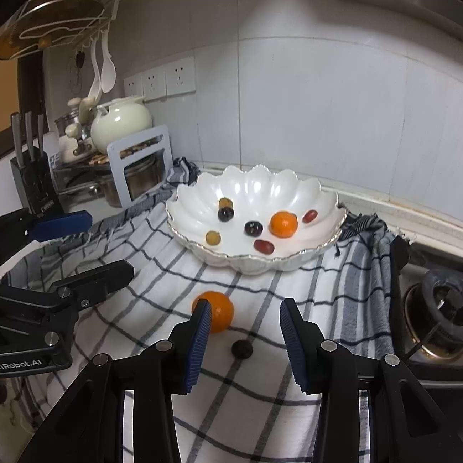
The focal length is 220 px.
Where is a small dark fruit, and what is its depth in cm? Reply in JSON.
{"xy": [242, 349], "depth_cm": 20.6}
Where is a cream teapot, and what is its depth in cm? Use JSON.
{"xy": [121, 123], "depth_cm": 36.6}
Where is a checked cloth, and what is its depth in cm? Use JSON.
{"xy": [260, 410], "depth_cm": 16.2}
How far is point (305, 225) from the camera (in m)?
0.372
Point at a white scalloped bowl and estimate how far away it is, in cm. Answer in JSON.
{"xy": [314, 199], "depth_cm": 38.9}
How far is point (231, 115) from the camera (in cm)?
41.2
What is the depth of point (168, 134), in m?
0.465
